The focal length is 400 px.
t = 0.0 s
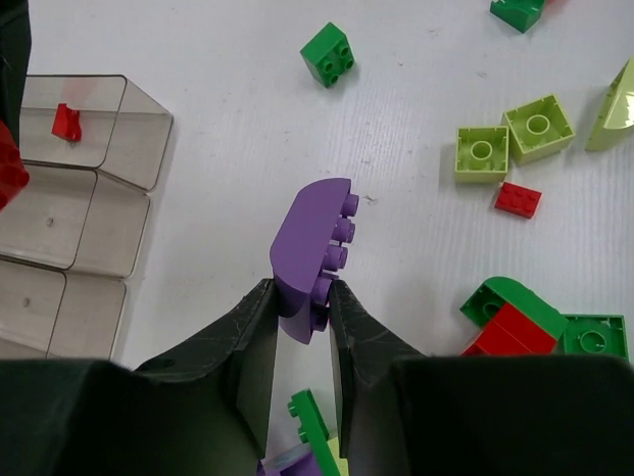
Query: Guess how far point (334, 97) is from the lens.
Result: 31.9 centimeters, roughly.
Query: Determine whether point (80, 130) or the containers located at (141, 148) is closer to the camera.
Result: The containers located at (141, 148) is nearer the lens.
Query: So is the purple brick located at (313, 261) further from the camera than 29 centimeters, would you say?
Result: nope
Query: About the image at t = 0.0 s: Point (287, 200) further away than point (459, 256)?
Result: yep
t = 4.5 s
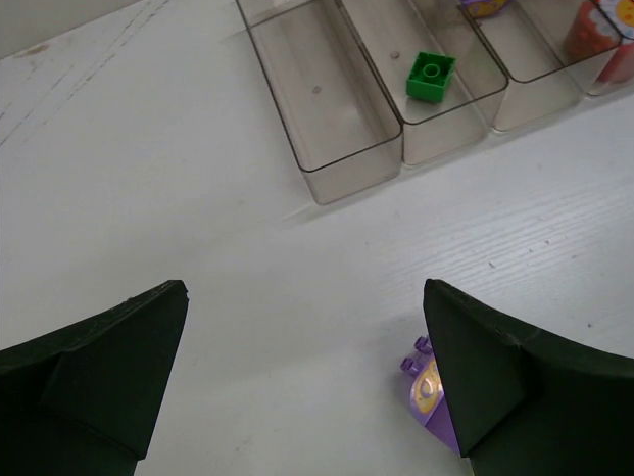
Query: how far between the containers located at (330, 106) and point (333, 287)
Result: About 16.6 centimeters, straight-line.
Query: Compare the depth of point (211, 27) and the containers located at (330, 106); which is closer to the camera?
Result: The containers located at (330, 106) is closest.
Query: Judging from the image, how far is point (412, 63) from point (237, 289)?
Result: Straight line: 25.2 centimeters.
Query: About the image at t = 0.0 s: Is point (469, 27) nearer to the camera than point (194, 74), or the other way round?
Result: I'd say point (469, 27).
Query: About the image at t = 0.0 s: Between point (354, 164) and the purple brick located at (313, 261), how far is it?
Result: ~17.6 centimeters
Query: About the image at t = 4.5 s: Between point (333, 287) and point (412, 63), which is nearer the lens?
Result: That would be point (333, 287).
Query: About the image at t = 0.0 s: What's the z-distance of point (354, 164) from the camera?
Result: Roughly 30.2 centimeters from the viewpoint.
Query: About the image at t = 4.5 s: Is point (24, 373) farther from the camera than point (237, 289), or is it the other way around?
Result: My answer is point (237, 289).
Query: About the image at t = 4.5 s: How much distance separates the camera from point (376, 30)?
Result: Point (376, 30) sits about 38.1 centimeters away.
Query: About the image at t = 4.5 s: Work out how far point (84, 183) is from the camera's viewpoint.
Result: About 38.5 centimeters from the camera.
